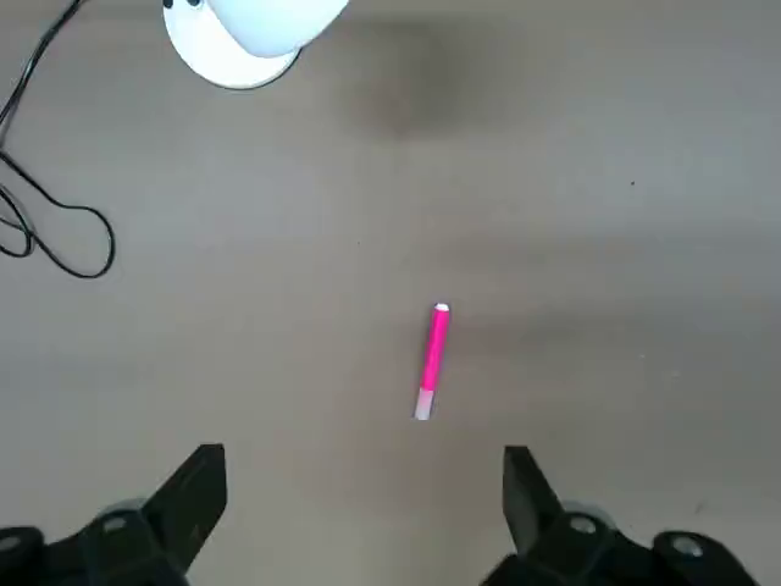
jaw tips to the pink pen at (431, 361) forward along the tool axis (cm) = 36
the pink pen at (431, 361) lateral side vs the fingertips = right
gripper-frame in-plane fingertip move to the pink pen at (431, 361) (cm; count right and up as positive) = [4, -6]
